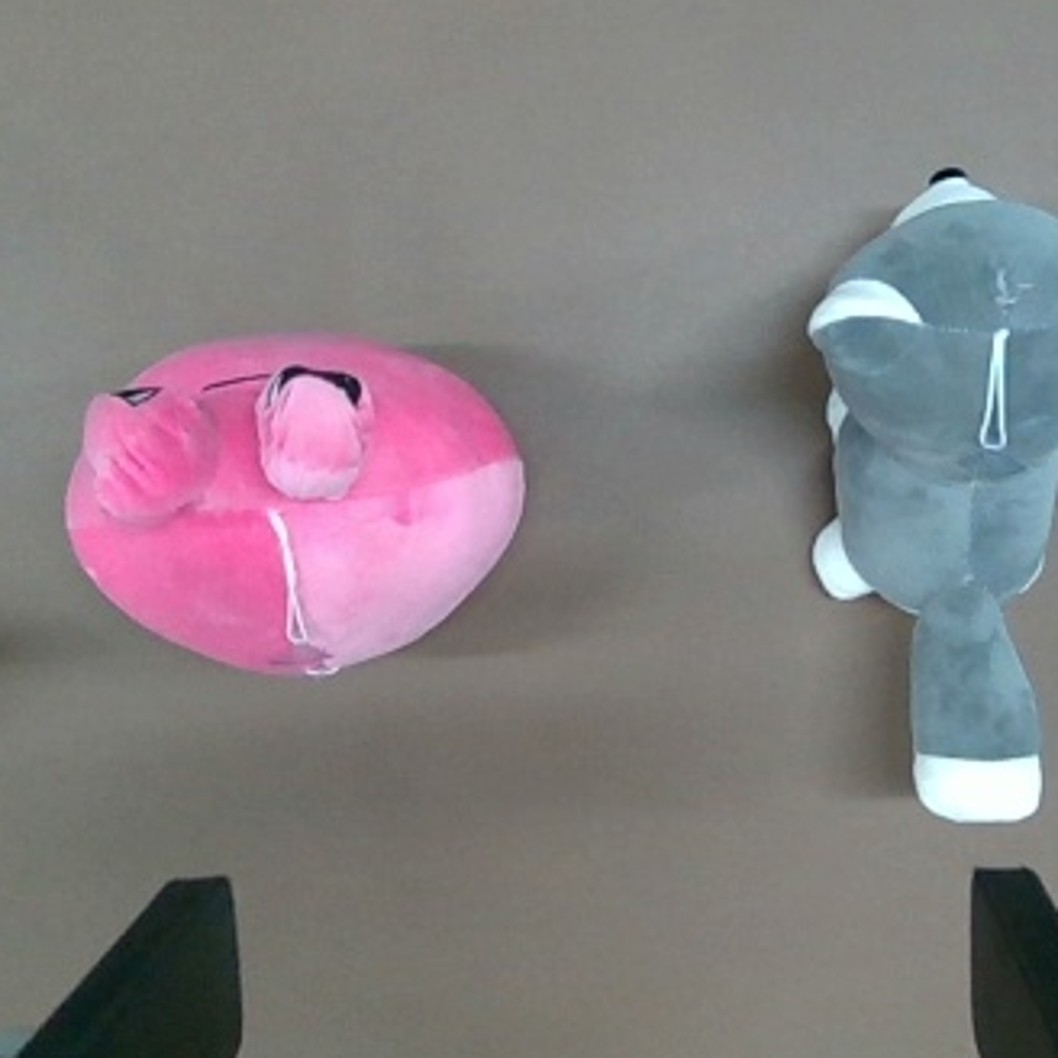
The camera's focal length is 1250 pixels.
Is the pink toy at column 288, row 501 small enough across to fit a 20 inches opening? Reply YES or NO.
YES.

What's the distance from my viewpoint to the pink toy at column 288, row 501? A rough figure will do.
Roughly 18 inches.

